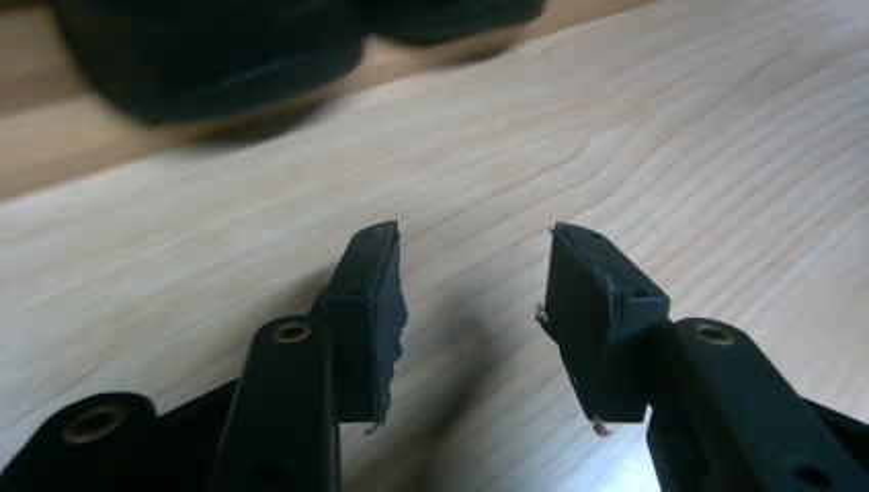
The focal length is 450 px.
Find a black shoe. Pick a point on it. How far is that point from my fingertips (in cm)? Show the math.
Where the fingertips would meet: at (472, 275), depth ≈ 11.4 cm
Black shoe: at (185, 58), depth ≈ 10.7 cm
Forward = object depth − fingertip depth = 10.7 − 11.4 = -0.7 cm
Right of the fingertips ≈ -7.0 cm
Down from the fingertips ≈ -5.3 cm
Straight-line distance = √(forward² + right² + down²) = √((-0.7)² + (-7.0)² + (-5.3)²) = 8.8 cm
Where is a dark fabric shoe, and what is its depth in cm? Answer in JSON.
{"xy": [415, 21], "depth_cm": 15.5}
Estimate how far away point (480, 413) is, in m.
0.110
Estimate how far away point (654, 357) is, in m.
0.073
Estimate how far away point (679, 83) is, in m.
0.194
